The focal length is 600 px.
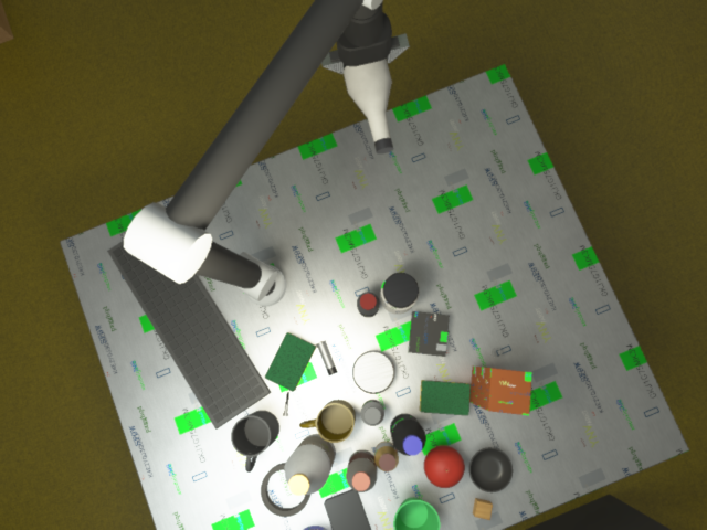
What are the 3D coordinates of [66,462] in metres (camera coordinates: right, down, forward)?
(-0.906, 0.623, 1.911)

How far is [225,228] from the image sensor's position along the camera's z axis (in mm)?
1271

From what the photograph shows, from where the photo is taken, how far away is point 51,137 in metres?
2.075

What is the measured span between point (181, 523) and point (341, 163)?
0.793m

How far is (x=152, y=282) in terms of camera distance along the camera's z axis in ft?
4.072

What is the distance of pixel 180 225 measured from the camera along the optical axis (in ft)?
2.155

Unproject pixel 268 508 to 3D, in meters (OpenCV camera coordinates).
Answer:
(-0.162, 0.468, 1.162)

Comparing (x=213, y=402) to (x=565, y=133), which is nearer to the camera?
(x=213, y=402)

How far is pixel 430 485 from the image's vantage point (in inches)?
46.56

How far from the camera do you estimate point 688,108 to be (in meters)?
2.025

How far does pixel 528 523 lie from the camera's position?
6.053 ft

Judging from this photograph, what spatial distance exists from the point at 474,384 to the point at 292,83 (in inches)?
27.85

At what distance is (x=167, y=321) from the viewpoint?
4.039ft

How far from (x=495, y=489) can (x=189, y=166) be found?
4.703ft

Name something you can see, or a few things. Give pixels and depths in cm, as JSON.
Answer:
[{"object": "keyboard", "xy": [196, 338], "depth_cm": 122.1}, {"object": "sponge", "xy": [291, 362], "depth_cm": 119.8}, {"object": "battery", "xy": [327, 358], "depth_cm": 120.4}, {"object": "bowl", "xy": [491, 469], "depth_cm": 118.0}]

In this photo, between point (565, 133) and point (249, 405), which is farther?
point (565, 133)

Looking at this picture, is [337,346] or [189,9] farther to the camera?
[189,9]

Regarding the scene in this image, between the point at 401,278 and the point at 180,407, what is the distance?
1.709ft
